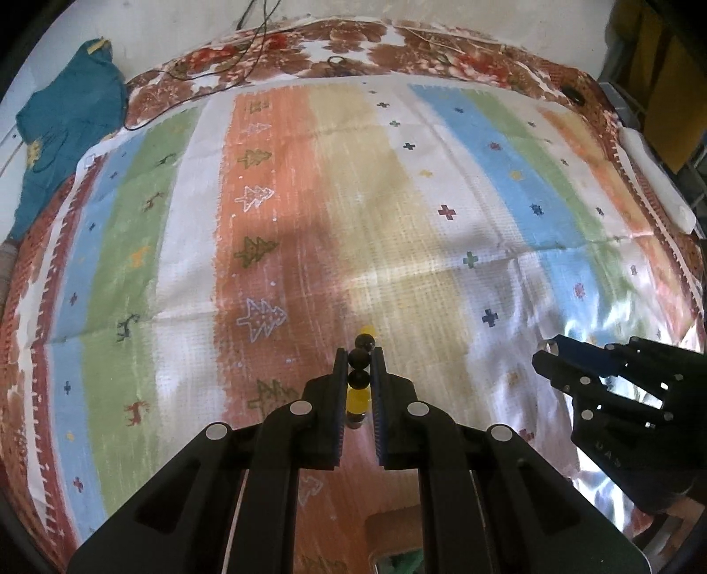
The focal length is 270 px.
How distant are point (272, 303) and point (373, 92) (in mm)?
393

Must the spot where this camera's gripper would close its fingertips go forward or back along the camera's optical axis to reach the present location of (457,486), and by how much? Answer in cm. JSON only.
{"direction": "back", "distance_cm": 8.5}

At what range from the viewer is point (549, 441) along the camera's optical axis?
0.557 ft

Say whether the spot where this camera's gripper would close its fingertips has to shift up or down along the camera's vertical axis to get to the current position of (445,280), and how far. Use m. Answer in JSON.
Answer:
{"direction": "up", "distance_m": 0.044}

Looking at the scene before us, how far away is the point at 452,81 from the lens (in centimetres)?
43.5

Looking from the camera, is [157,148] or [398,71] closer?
[157,148]

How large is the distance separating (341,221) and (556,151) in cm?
45.4

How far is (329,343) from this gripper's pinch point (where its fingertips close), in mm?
79

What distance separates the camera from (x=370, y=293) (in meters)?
0.22

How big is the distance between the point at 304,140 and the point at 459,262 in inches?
9.39

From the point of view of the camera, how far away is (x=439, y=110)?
0.36m

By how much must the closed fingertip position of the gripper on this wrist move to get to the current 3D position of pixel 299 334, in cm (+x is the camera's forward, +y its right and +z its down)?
(7.7, -4.6, -0.1)

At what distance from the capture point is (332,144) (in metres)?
0.30

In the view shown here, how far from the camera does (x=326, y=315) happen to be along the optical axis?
0.21 m

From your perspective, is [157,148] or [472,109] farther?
[472,109]

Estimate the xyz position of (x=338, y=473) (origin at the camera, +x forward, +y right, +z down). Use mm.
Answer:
(164, -14, 132)

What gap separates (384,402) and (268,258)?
185 millimetres

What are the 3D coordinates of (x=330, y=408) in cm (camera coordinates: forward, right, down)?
(8.1, -0.9, 3.8)

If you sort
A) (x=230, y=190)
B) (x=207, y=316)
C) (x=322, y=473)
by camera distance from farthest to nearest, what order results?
(x=230, y=190) > (x=207, y=316) > (x=322, y=473)

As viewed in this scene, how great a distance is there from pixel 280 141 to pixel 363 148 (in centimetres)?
10.6

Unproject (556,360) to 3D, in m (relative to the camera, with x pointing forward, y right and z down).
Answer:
(0.135, 0.127, 0.044)

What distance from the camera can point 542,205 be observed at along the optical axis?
285 millimetres

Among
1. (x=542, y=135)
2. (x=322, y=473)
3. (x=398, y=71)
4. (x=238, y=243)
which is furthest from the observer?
(x=398, y=71)

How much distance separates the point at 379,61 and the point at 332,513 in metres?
0.72

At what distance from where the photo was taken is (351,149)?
0.30m

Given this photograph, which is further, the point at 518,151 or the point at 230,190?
the point at 518,151

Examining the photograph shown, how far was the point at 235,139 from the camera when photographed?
297mm
